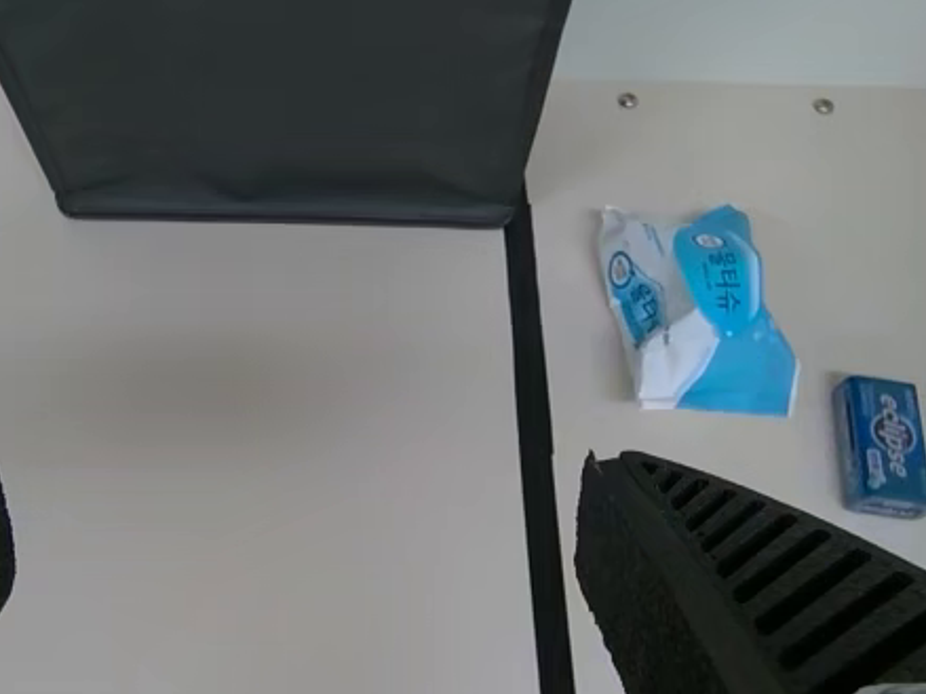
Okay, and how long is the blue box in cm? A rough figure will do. 8
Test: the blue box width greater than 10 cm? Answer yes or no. No
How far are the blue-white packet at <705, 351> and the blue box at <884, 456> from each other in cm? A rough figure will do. 12
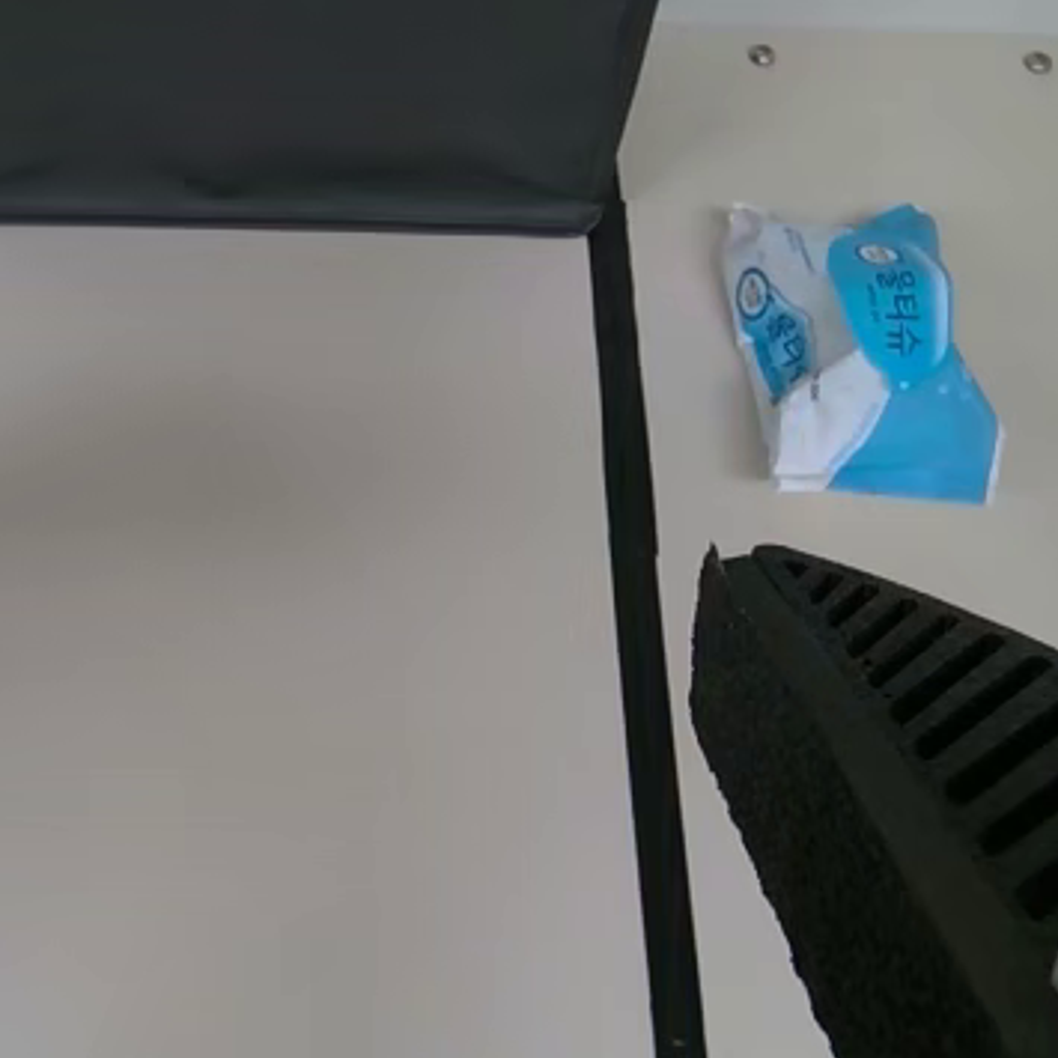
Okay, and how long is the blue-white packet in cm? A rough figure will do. 11
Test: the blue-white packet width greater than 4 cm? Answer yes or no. Yes
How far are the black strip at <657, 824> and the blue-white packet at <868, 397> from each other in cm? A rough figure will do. 18
